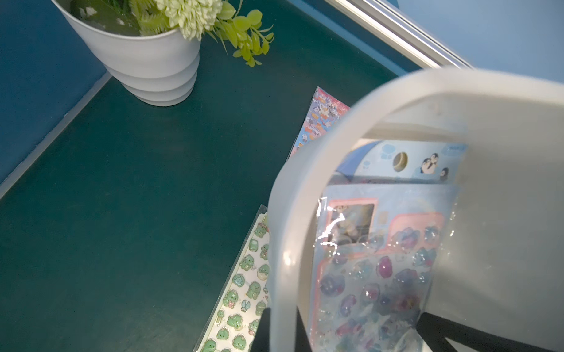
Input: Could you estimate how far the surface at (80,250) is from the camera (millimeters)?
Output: 218 mm
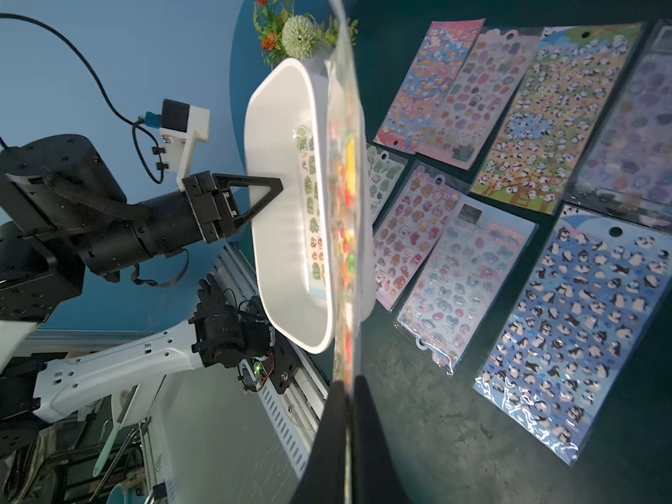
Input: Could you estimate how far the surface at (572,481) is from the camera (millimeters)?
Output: 271 mm
